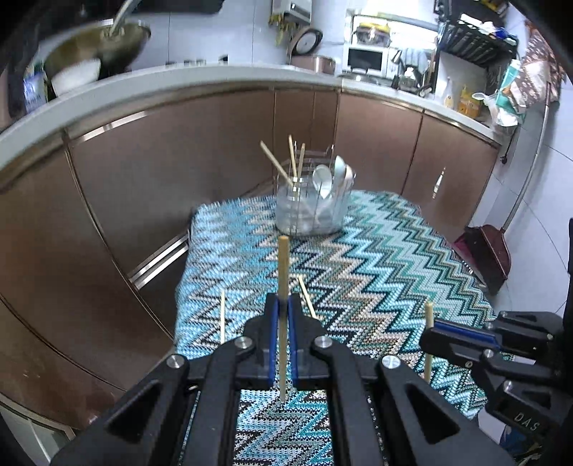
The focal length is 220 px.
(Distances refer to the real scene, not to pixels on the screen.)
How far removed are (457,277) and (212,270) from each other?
504 millimetres

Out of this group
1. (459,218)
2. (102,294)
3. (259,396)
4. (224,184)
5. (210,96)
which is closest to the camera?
(259,396)

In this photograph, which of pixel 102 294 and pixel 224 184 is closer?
pixel 102 294

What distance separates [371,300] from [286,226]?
213 mm

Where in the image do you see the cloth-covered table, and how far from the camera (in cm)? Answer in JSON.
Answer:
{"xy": [394, 269], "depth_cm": 38.3}

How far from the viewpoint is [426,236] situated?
460 mm

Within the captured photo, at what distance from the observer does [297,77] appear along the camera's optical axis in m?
0.59

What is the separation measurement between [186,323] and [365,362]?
291 millimetres

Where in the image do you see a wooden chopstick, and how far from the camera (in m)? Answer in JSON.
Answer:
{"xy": [283, 265], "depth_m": 0.128}

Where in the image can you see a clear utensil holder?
(312, 212)

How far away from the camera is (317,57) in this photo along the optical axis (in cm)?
106.5

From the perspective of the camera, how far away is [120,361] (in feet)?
1.31

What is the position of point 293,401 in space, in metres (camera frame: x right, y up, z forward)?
(0.012, -0.196, 0.217)

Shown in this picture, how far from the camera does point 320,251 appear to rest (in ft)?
1.36

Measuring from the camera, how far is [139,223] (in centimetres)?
37.5

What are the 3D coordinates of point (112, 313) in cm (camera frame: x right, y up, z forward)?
(-38.3, -16.1, 36.3)

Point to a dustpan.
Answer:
(484, 251)

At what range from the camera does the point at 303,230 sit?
435 millimetres

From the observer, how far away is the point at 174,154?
1.251 feet

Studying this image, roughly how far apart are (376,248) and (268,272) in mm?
225

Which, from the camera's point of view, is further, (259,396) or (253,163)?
(253,163)
